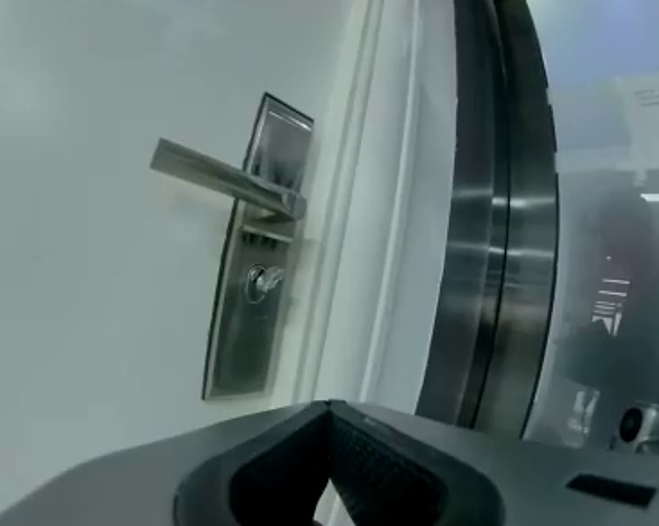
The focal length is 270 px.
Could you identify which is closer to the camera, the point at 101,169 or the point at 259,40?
the point at 101,169

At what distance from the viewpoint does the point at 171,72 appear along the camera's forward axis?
205 mm

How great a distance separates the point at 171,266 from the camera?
0.718 ft

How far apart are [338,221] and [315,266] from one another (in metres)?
0.057

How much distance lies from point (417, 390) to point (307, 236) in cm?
35.7

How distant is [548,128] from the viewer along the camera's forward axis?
47.8 centimetres

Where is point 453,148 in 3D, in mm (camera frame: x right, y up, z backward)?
(250, 233, -502)

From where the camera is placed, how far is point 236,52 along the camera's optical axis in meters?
0.243

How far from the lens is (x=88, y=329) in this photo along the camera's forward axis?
17.3 centimetres

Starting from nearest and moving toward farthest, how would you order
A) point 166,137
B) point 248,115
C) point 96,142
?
point 96,142, point 166,137, point 248,115

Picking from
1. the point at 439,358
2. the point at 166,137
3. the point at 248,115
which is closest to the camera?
the point at 166,137

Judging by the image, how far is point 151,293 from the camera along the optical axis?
0.682 feet

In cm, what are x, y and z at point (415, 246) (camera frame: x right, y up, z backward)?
(13.7, 2.6, -42.2)

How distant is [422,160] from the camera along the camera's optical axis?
1.387ft

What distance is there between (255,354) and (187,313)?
8.5 centimetres

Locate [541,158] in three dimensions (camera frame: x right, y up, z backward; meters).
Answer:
(0.455, 0.227, -0.484)

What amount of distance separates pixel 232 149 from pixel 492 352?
1.858ft

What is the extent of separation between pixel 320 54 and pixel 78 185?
0.323 m

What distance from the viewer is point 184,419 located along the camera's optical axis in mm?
223

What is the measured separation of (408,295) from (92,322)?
399 mm

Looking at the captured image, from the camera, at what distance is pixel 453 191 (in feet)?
1.628

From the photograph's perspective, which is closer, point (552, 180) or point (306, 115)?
point (306, 115)

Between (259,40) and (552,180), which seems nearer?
(259,40)
